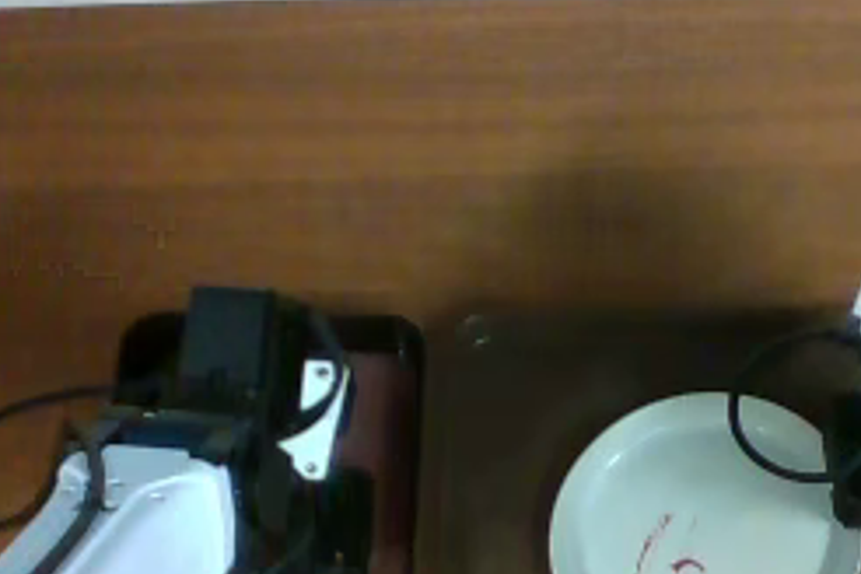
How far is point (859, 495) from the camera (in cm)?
81.6
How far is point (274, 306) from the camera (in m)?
0.752
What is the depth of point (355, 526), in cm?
84.0
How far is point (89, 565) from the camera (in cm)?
55.3
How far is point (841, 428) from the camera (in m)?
0.829
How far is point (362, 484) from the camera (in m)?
0.843
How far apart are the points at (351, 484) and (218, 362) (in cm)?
13.4
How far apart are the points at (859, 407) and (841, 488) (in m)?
0.046
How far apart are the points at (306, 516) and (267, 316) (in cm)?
10.8
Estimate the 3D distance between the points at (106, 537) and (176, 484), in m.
0.050
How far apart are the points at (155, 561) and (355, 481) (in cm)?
26.1
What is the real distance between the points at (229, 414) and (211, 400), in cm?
5.4
